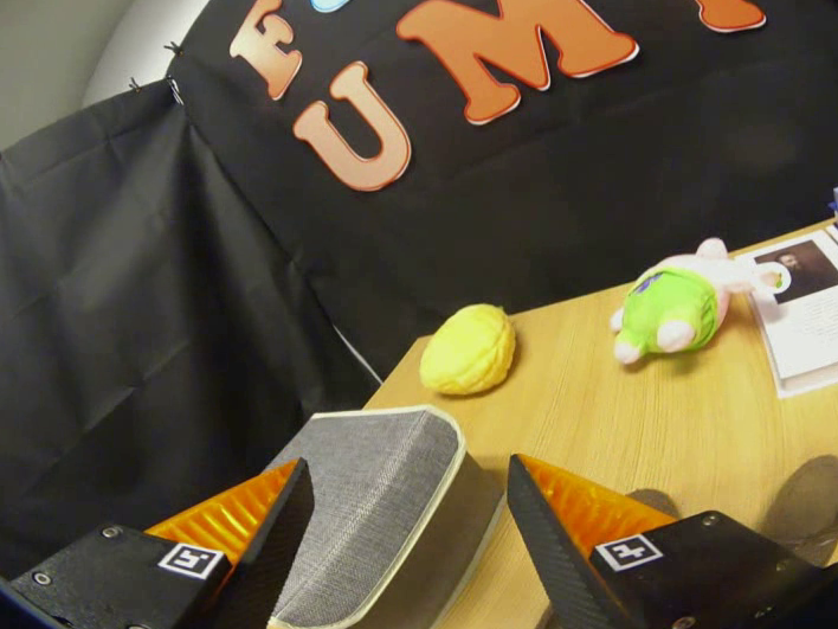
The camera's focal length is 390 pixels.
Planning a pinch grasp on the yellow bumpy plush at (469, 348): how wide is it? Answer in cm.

14.4 centimetres, roughly.

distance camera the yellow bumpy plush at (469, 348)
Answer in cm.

I'd say 57.3 centimetres.

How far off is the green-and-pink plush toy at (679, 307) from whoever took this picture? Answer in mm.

Maybe 334 millimetres.

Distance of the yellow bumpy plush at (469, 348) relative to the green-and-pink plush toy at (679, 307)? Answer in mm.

It comes to 315 millimetres.

